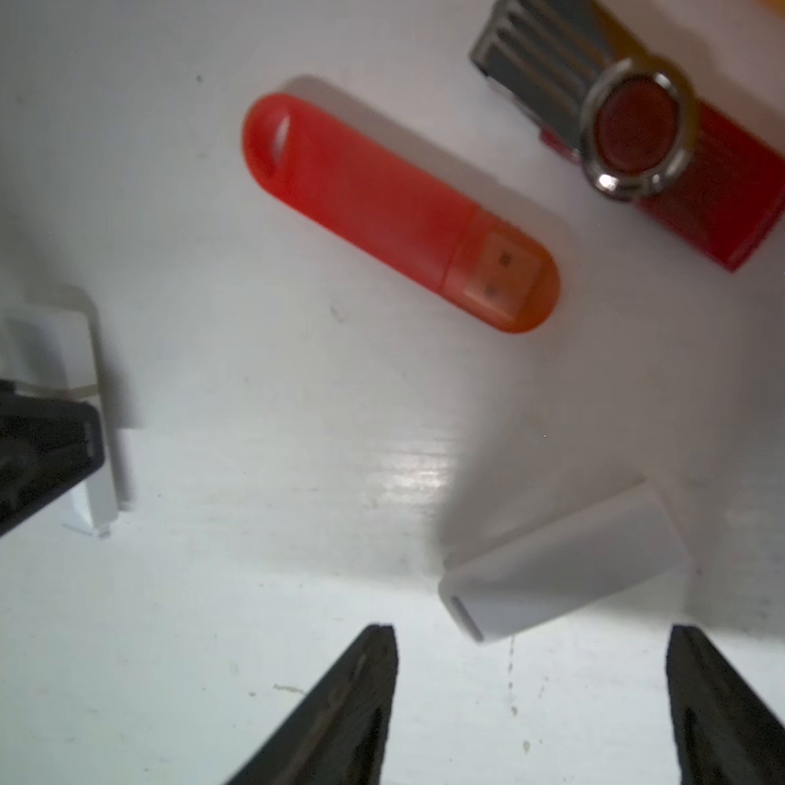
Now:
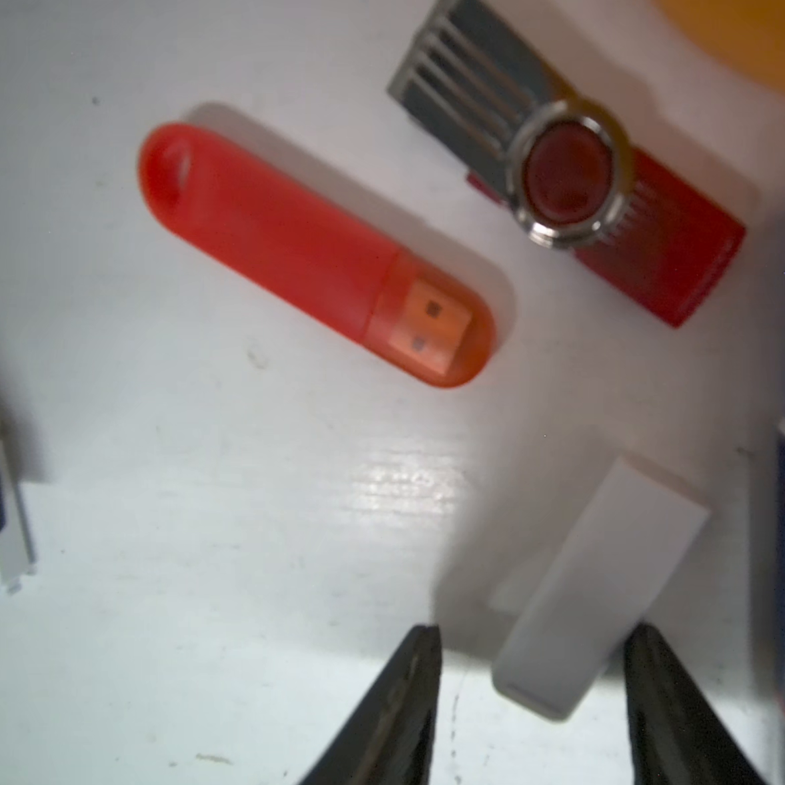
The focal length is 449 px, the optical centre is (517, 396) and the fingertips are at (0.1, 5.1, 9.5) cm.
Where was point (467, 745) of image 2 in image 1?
[523, 676]
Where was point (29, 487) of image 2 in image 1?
[125, 434]
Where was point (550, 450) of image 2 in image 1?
[610, 393]
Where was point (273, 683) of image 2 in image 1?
[345, 617]
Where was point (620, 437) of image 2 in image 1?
[676, 378]
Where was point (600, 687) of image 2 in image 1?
[650, 622]
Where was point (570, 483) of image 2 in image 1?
[628, 424]
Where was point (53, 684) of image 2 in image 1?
[144, 619]
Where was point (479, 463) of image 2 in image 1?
[542, 407]
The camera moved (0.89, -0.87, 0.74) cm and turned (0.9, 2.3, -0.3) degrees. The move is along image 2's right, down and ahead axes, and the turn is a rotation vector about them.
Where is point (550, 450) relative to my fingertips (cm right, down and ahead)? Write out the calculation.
Same point in image 1: (610, 393)
Lens distortion: small, but non-square pixels can throw off triangulation
Depth ≈ 9.0 cm
Right of the camera = (x − centre x) × depth ÷ focal length = (550 − 517) × 9.0 ÷ 449 = 0.7 cm
Down from the camera = (y − centre y) × depth ÷ focal length = (450 − 396) × 9.0 ÷ 449 = 1.1 cm
From the fingertips = (right, down, depth) − fingertips = (0.7, 1.1, 9.0) − (0.1, 5.1, 9.5) = (0.6, -4.0, -0.5) cm
Between the fingers? no
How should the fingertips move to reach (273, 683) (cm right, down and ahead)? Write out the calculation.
Same point in image 1: (345, 617)
Lens distortion: small
With the camera's turn undone = (345, 617) rotated by (-0.9, -2.3, 0.3) degrees = (321, 629)
Shift in y = 629 − 683 = -54 px
Pixels from centre = 629 − 396 = 233 px
Depth = (focal length × move down − pixels from centre × move ahead) ÷ shift = (449 × (-0.87) − 233 × 0.74) ÷ (-54) = (-390.63 − 172.42) ÷ (-54) = -563.05 ÷ (-54) = 10.4 cm
Right of the camera ≈ -5.7 cm
Down from the camera ≈ 6.2 cm
From the fingertips = (right, down, depth) − fingertips = (-5.7, 6.2, 10.4) − (0.1, 5.1, 9.5) = (-5.8, 1.1, 0.9) cm
Between the fingers? no
